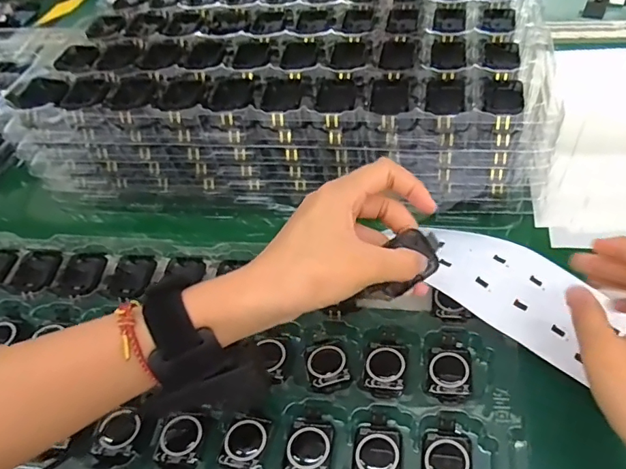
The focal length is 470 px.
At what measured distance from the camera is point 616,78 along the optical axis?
1.790ft

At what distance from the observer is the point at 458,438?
295 mm

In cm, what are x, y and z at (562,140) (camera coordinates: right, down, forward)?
(27.1, -10.1, 49.1)

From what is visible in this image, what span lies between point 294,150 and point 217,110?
7.2cm

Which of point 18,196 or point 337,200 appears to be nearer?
point 337,200

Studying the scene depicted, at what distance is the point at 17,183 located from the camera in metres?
0.658

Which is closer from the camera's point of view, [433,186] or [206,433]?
[206,433]

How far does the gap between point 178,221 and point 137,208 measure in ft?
0.140

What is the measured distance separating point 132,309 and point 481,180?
11.95 inches

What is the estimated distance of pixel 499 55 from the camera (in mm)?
425

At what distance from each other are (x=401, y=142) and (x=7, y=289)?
1.207 ft

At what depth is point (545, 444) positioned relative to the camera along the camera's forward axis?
0.323 m

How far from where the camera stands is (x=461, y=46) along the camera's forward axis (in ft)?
1.458

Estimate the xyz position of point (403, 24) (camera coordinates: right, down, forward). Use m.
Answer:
(0.094, -0.209, 0.487)

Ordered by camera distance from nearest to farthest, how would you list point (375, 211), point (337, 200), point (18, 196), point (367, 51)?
point (337, 200) < point (375, 211) < point (367, 51) < point (18, 196)

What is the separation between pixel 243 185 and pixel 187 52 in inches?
5.63

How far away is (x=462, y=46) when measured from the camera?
1.457 feet

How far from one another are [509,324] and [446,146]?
0.159 metres

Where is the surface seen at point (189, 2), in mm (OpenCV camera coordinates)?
(-134, -259, 583)

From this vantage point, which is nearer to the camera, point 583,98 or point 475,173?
point 475,173

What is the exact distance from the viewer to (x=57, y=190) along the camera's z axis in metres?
0.523

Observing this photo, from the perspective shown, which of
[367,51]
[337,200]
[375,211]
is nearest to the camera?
[337,200]

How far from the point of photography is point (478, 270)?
0.361 meters
